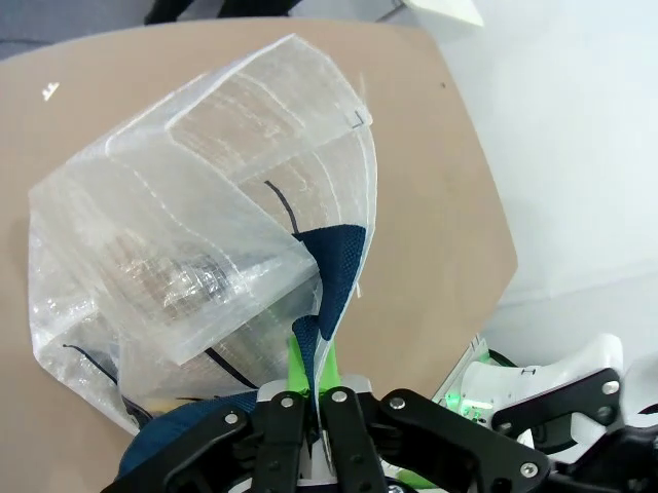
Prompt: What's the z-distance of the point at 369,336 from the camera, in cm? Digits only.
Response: 45.4

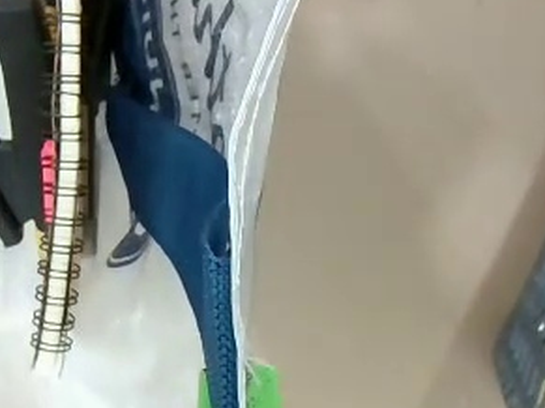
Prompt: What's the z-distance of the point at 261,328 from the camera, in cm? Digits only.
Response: 32.4

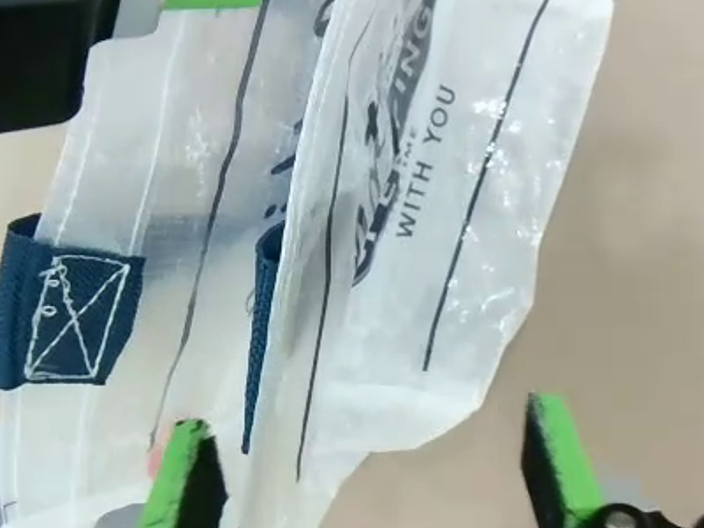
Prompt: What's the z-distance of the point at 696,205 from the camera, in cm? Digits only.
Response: 30.4

